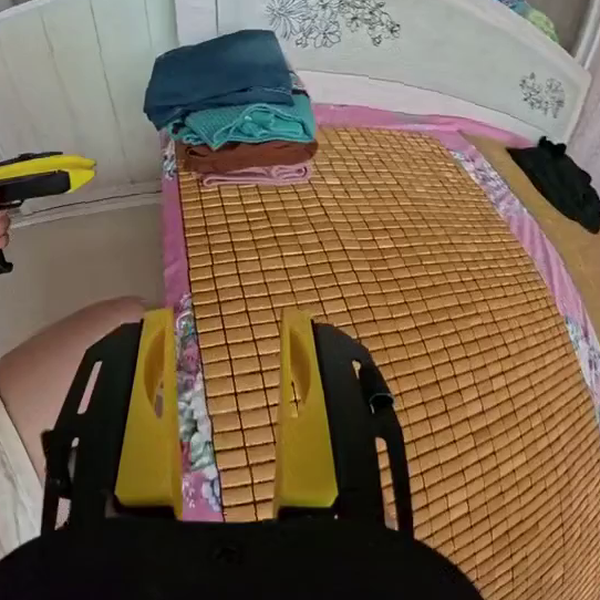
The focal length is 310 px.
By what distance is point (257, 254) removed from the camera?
46.6 centimetres

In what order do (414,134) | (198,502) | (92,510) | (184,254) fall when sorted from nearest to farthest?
(92,510), (198,502), (184,254), (414,134)

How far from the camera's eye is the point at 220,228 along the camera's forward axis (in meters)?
0.476

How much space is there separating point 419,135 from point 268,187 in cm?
56.4

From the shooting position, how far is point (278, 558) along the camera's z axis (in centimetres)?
4.2

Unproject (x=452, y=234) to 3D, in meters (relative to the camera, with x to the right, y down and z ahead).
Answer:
(0.319, -0.135, 0.613)

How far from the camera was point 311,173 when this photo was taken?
0.596 meters

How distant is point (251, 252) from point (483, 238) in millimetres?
519

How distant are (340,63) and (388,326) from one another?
32.38 inches

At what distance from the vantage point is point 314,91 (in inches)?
30.54

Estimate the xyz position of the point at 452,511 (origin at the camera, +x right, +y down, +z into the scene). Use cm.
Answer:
(22.3, 27.8, 34.6)

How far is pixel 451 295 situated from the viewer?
526 mm

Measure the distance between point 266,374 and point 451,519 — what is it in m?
0.328

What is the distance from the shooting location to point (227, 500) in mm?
296

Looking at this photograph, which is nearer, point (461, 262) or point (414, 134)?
point (461, 262)

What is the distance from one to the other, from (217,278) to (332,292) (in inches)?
6.66

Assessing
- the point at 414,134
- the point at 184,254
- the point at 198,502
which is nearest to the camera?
the point at 198,502

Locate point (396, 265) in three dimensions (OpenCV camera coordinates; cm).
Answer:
(16.6, -5.9, 52.4)

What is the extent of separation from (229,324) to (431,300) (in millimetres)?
332

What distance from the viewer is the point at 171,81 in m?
0.492

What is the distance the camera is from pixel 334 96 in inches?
31.53
